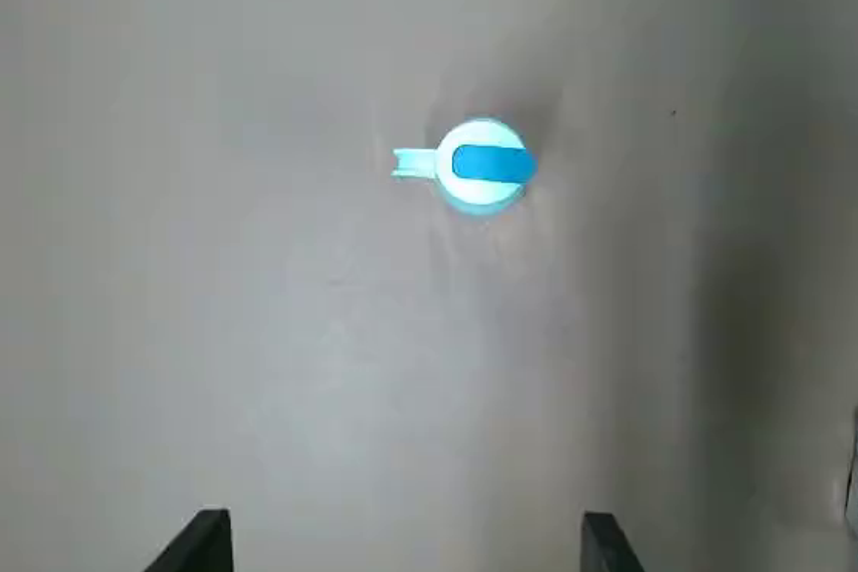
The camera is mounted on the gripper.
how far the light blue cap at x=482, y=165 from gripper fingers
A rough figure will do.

approx. 28 centimetres

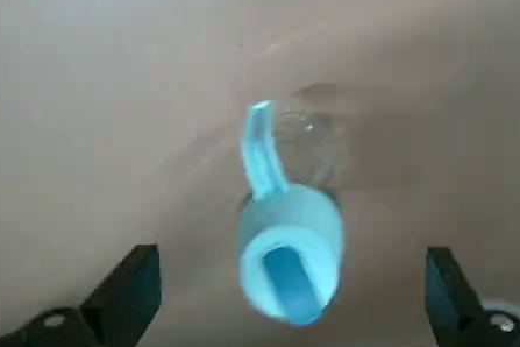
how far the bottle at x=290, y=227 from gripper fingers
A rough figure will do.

approx. 9 centimetres

